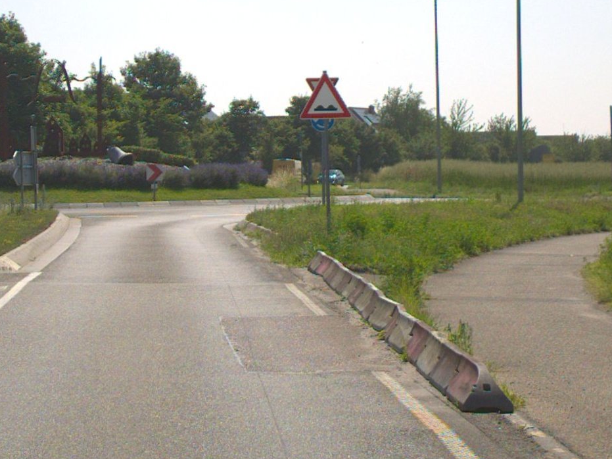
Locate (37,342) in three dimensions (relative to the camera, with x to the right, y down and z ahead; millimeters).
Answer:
(-2152, 904, 17955)

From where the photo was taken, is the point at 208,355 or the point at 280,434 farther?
the point at 208,355

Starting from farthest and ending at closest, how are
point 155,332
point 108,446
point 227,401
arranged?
point 155,332
point 227,401
point 108,446

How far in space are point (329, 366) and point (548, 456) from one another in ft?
16.8

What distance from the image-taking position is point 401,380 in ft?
50.8

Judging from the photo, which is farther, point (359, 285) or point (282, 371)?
point (359, 285)

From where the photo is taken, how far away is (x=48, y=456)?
11442 mm

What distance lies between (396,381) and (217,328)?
4.50 meters

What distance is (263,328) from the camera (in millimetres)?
19734

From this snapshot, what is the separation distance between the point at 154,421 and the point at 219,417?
44 centimetres

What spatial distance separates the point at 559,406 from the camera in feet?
45.4

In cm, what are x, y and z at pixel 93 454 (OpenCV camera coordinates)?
(-108, 114, 1146)

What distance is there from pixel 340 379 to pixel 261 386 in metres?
0.80

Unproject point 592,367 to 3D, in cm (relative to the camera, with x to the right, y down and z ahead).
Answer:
(209, 101, 1661)

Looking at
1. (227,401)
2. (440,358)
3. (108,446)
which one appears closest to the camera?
(108,446)

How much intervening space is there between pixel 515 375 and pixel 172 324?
5.07 metres

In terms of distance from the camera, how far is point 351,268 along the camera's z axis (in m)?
27.6

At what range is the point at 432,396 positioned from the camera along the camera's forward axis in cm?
1438

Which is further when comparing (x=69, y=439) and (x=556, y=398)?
(x=556, y=398)

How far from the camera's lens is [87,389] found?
48.2 ft

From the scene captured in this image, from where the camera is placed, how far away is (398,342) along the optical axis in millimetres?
18459

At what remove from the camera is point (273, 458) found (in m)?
11.5

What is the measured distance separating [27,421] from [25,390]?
1762mm
